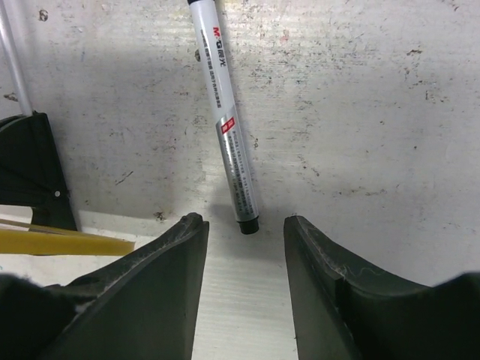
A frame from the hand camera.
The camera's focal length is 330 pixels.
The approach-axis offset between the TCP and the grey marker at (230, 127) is 2.4 cm.
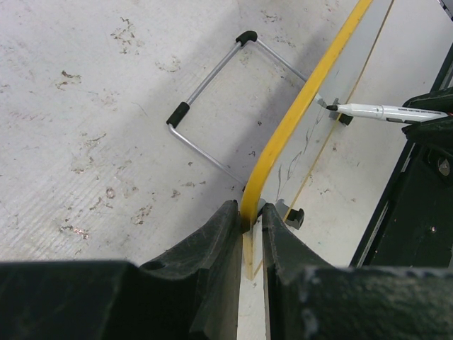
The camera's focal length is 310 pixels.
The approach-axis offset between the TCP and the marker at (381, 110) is 7.3 cm.
